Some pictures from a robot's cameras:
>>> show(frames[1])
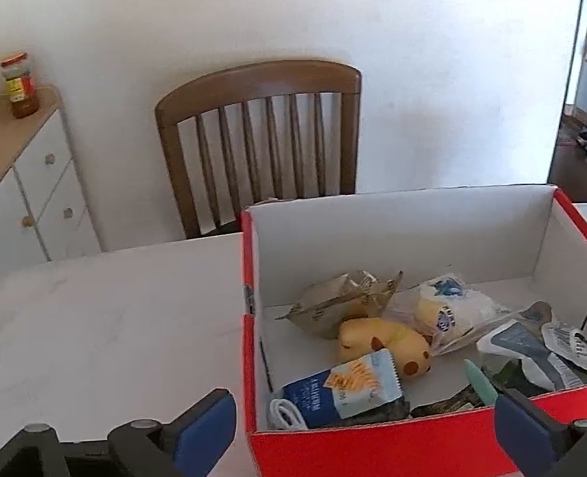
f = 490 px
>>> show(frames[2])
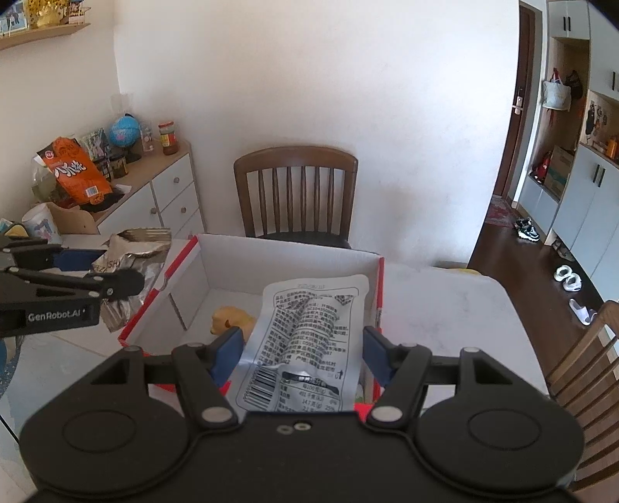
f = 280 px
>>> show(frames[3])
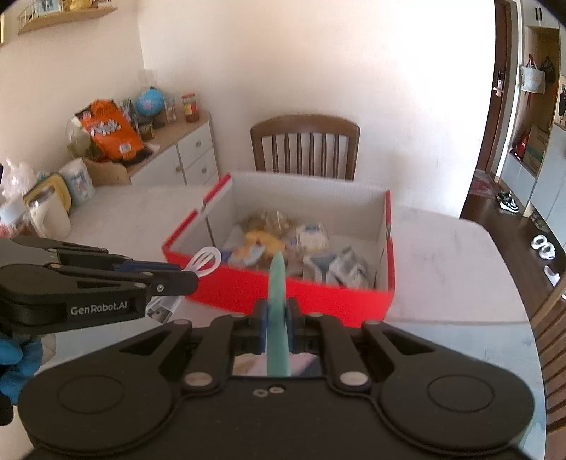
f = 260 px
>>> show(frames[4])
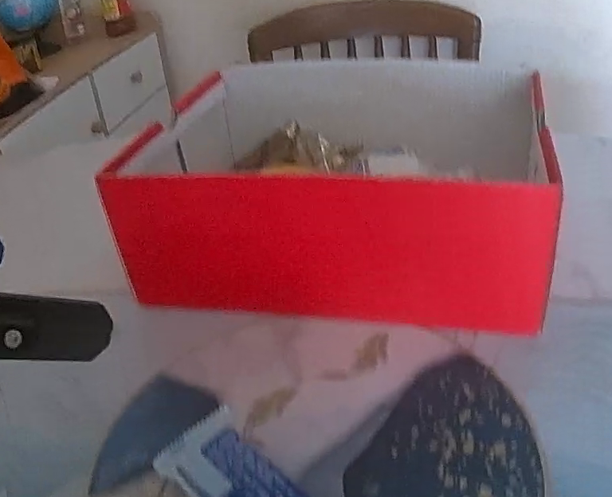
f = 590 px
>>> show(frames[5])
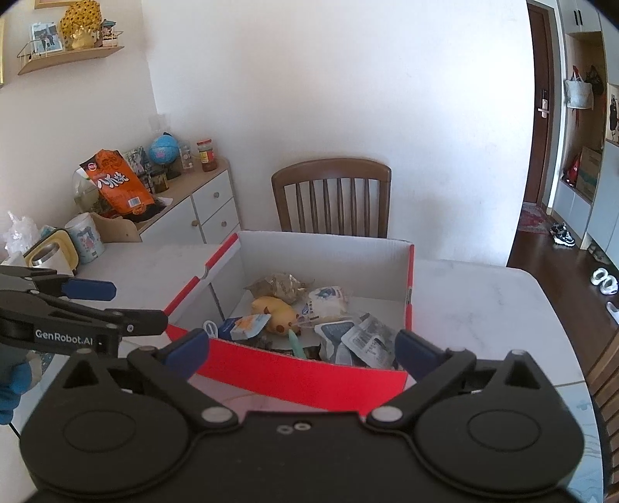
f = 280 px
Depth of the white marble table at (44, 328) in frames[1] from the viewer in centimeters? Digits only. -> 44.6
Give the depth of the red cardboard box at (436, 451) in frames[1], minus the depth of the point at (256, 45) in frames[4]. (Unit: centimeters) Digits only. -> -84.7
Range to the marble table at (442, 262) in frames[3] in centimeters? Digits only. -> 39.7
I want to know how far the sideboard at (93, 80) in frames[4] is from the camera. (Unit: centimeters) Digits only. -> 100.9
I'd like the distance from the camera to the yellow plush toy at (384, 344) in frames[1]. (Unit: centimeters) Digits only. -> 34.3
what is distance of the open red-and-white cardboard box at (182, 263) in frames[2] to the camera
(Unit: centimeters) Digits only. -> 37.6
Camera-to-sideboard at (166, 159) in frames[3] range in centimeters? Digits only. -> 86.0
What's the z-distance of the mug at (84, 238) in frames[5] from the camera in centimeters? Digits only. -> 63.6
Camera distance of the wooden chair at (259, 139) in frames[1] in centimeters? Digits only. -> 109.4
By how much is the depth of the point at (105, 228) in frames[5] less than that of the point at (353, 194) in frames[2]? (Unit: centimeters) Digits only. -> 32.7
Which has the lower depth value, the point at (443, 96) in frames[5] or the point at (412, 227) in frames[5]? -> point at (443, 96) in frames[5]
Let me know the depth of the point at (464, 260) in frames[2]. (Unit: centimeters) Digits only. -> 123.7
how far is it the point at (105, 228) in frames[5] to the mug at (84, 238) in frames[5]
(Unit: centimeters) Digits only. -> 9.6
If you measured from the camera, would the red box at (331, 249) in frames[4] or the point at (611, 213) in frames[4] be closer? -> red box at (331, 249) in frames[4]
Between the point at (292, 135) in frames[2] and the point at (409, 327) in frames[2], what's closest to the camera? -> point at (409, 327) in frames[2]
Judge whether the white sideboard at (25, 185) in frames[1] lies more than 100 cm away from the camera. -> No
